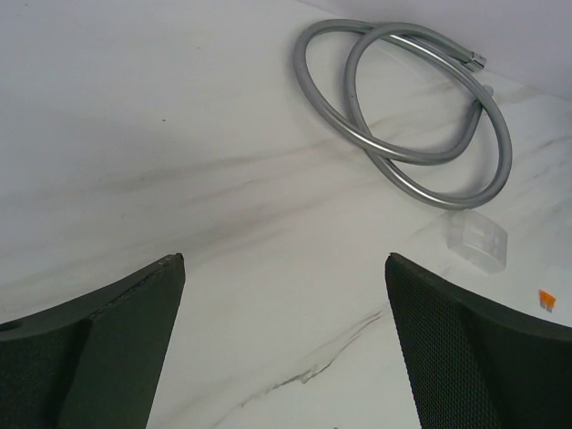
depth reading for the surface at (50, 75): 29.3 centimeters.
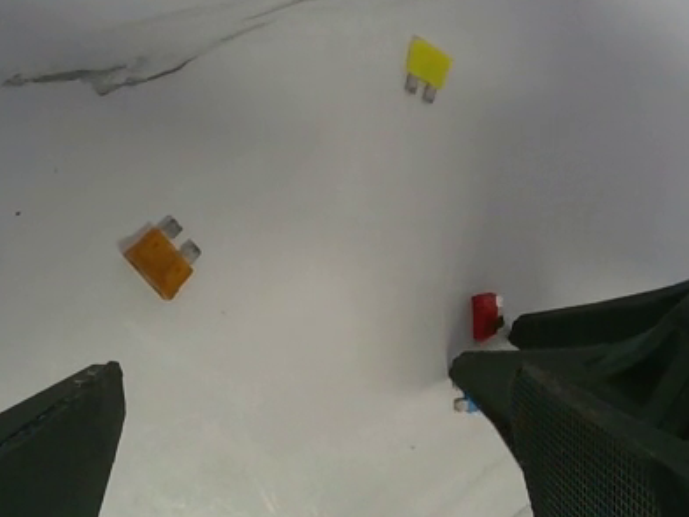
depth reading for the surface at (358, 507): 25.6 centimeters.
